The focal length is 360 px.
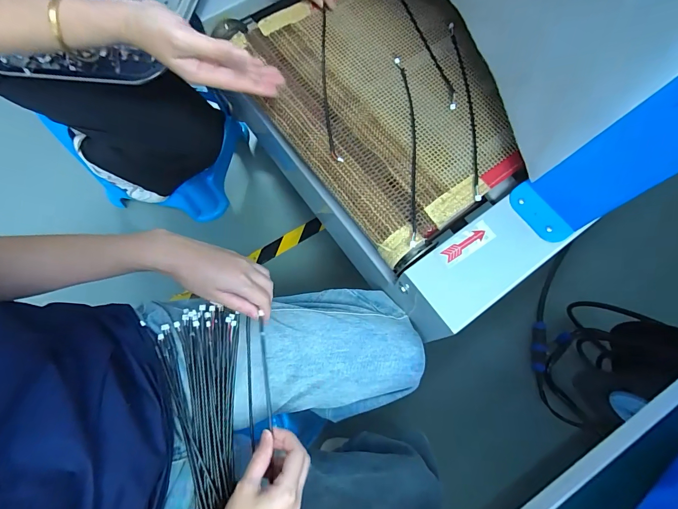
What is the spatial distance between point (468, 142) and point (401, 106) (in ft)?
0.33

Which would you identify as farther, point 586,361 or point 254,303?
point 586,361

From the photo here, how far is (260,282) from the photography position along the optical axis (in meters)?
0.40

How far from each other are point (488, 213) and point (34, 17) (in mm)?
525

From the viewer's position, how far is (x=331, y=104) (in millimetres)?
472

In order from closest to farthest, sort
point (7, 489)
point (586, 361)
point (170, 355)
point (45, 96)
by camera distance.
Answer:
point (7, 489)
point (170, 355)
point (45, 96)
point (586, 361)

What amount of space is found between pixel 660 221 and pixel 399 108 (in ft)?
2.52

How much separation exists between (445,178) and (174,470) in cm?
46.1

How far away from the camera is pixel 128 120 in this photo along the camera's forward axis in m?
0.58

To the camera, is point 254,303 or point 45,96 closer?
point 254,303

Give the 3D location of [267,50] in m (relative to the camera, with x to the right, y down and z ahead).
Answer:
(-0.100, -0.285, 0.497)

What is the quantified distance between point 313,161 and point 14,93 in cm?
54.4

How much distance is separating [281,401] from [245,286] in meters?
0.16

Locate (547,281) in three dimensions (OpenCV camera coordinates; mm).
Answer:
(579, 74, 989)

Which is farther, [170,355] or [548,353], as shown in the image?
[548,353]

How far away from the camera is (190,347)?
41.1cm

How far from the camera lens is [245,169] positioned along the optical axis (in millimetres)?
1079

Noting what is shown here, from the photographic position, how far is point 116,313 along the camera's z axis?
435mm

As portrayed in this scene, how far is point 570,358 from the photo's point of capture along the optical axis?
92.6cm

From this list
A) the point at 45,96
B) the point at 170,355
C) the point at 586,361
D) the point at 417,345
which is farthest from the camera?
the point at 586,361

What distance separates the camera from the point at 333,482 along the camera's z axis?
17.27 inches

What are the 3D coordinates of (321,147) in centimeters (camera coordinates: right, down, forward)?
(-2.2, -13.7, 45.5)

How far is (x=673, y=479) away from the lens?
22.4cm
